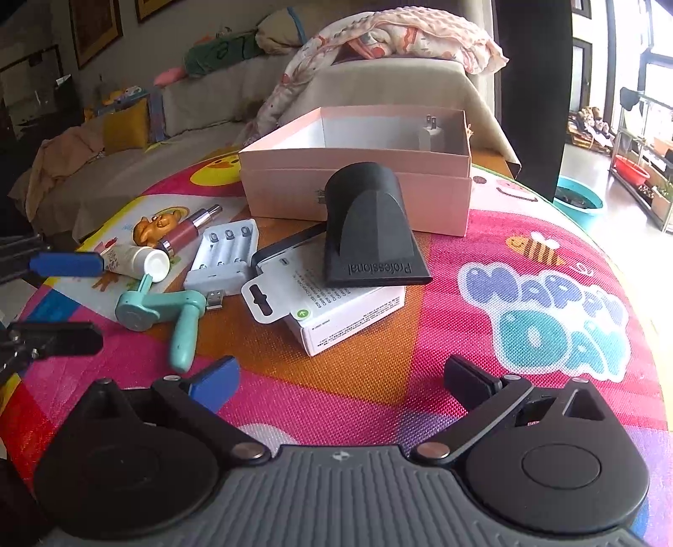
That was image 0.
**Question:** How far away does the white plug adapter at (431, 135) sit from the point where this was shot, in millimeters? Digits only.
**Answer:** 320

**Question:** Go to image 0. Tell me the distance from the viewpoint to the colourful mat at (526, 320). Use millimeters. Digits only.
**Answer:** 164

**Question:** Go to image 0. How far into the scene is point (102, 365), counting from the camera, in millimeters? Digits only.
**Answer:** 167

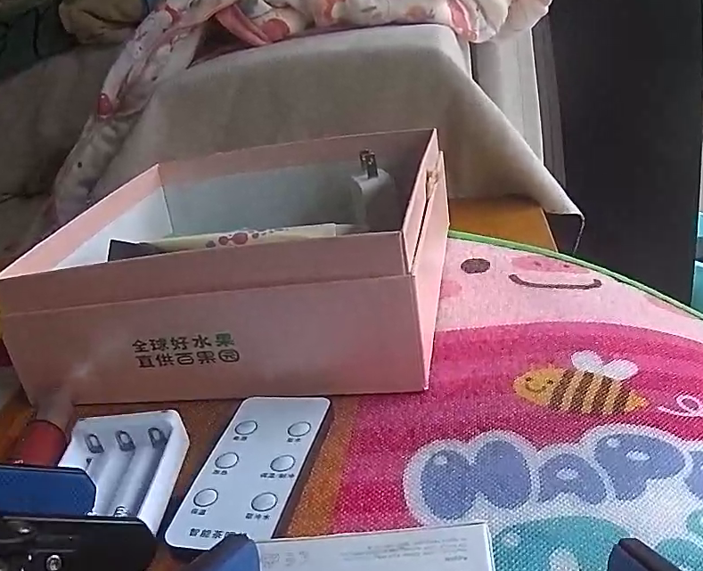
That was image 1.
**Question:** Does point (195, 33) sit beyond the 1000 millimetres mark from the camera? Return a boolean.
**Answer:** False

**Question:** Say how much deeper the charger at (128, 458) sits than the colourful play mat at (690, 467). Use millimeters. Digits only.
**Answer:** 31

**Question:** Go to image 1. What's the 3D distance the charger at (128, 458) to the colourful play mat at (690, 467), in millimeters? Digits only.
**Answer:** 194

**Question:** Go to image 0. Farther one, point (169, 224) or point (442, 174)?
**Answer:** point (169, 224)

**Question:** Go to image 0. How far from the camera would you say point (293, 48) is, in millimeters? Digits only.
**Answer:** 890

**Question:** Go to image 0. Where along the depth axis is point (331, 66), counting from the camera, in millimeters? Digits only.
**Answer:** 426

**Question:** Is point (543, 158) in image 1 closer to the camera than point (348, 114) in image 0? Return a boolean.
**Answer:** False

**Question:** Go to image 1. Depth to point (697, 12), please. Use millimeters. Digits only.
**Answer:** 845

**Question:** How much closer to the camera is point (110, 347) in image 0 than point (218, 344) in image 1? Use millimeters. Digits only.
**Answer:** 83

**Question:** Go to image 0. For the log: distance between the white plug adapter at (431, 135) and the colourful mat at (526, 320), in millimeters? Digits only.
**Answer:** 247

